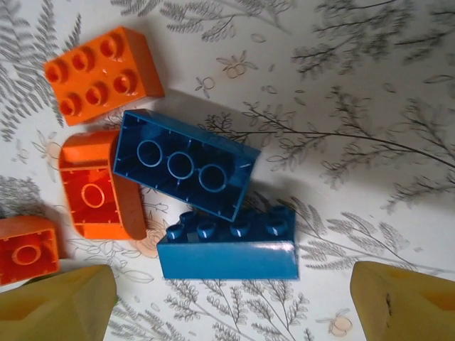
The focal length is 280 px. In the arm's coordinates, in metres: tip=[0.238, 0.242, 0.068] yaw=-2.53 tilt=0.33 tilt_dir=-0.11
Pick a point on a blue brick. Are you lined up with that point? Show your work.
Blue brick: at (204, 246)
Spot straight below the gripper: (246, 242)
Error right in the picture ≈ -0.019 m
Error up in the picture ≈ -0.004 m
Picture right, in the arm's axes = (cos(yaw), sin(yaw)) = (cos(-2.53), sin(-2.53)) = (-0.819, -0.574)
Picture up, in the arm's axes = (-sin(yaw), cos(yaw)) = (0.574, -0.819)
Move = error right × picture right + error up × picture up = -0.019 × (-0.819, -0.574) + (-0.004) × (0.574, -0.819) = (0.013, 0.014) m
Target = tip + move = (0.238, 0.242) + (0.013, 0.014) = (0.251, 0.256) m
Length of the move = √(0.013² + 0.014²) = 0.019 m
Lined up (within 0.02 m)? 0.019 < 0.02, so yes
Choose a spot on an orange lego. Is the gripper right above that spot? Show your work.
Orange lego: at (108, 72)
Spot straight below the gripper: (246, 242)
Error right in the picture ≈ -0.064 m
Error up in the picture ≈ 0.072 m
Picture right, in the arm's axes = (cos(yaw), sin(yaw)) = (cos(-2.53), sin(-2.53)) = (-0.819, -0.574)
Picture up, in the arm's axes = (-sin(yaw), cos(yaw)) = (0.574, -0.819)
Move = error right × picture right + error up × picture up = -0.064 × (-0.819, -0.574) + 0.072 × (0.574, -0.819) = (0.094, -0.022) m
Target = tip + move = (0.238, 0.242) + (0.094, -0.022) = (0.332, 0.220) m
Length of the move = √(0.094² + (-0.022)²) = 0.097 m
Lined up (within 0.02 m)? 0.097 ≥ 0.02, so no
